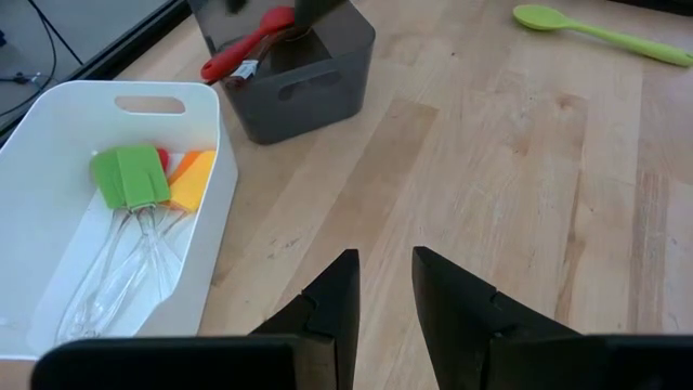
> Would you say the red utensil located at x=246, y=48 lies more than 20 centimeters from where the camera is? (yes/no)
Yes
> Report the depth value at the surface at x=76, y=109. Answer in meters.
About 0.275 meters from the camera.
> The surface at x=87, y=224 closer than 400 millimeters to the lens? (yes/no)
Yes
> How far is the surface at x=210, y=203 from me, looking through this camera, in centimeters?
Close to 25.1 centimeters.
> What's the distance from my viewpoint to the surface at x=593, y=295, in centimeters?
Looks like 25.5 centimeters.
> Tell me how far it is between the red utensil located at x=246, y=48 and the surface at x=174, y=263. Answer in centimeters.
About 19.5 centimeters.
